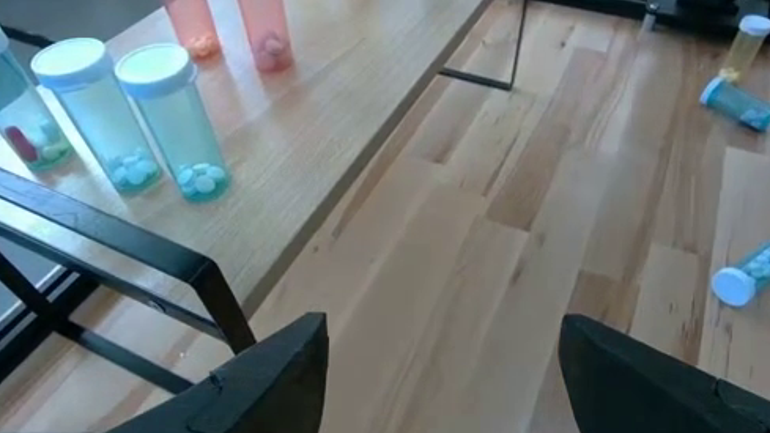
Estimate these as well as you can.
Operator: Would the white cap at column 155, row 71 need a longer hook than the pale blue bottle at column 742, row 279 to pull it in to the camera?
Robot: no
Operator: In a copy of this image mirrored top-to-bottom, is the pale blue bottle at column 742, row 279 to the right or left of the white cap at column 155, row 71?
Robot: right
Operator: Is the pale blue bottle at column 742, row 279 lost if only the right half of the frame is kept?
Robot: no
